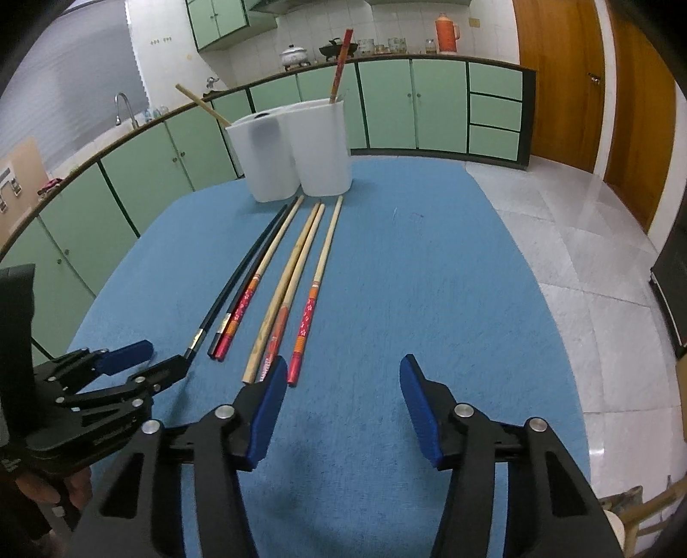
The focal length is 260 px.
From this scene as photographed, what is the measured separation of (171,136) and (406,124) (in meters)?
1.544

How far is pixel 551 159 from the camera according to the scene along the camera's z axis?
1.607 metres

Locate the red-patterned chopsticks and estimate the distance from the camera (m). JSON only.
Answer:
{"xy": [307, 309], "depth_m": 0.197}

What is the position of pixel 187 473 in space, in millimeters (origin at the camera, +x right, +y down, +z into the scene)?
(-108, 126, 126)

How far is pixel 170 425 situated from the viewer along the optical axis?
0.145 metres

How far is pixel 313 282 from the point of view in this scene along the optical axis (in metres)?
0.216

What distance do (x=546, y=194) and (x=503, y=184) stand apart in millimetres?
307

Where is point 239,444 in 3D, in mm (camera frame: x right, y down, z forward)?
(-30, 43, 62)

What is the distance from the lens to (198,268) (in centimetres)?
26.9

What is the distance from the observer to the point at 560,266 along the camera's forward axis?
815mm

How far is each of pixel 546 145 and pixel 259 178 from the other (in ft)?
8.355

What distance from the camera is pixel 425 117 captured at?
1438mm

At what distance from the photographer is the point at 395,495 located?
10.6 centimetres

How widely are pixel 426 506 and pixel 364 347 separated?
4.27 inches

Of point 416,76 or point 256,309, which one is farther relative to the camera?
point 416,76

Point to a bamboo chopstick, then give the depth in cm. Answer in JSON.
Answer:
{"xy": [201, 105], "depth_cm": 22.4}

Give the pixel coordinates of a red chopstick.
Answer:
(341,64)

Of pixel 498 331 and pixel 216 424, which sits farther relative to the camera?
pixel 498 331

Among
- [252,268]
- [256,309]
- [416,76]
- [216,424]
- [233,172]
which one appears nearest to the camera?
[216,424]

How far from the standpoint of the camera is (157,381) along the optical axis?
13.4 centimetres
